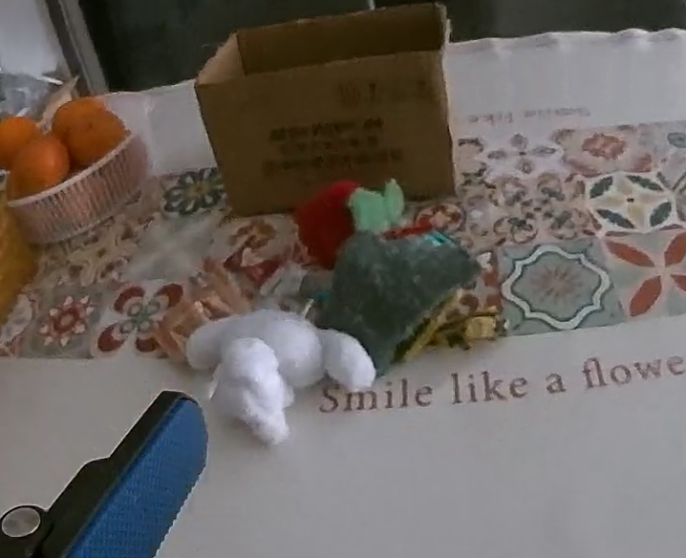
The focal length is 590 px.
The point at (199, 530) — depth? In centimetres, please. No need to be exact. approximately 36 centimetres
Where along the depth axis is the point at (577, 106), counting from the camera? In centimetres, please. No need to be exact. approximately 64 centimetres
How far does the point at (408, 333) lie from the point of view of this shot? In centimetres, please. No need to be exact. approximately 41 centimetres
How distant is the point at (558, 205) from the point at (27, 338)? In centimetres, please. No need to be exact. approximately 54 centimetres
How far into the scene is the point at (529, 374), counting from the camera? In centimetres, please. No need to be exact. approximately 40 centimetres
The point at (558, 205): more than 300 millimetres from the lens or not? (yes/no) yes
